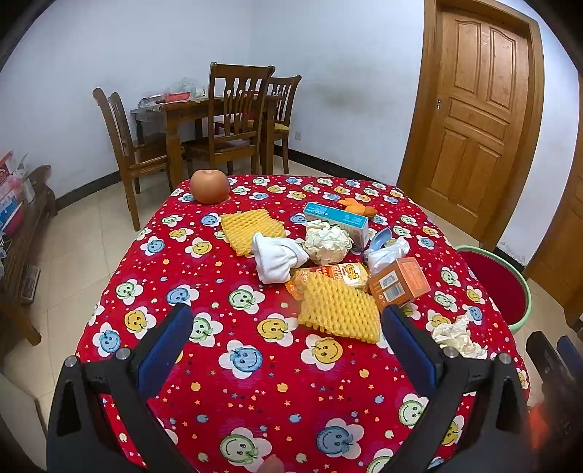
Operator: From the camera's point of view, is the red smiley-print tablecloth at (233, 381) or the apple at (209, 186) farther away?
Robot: The apple.
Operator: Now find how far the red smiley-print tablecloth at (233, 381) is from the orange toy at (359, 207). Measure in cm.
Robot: Approx. 31.8 cm.
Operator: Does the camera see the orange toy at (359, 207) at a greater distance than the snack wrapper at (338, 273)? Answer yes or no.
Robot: Yes.
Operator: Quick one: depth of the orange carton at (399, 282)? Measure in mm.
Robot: Approx. 196 mm.
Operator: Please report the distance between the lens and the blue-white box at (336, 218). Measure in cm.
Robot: Approx. 28.4 cm.
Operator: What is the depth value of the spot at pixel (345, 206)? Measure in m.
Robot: Approx. 0.393 m.
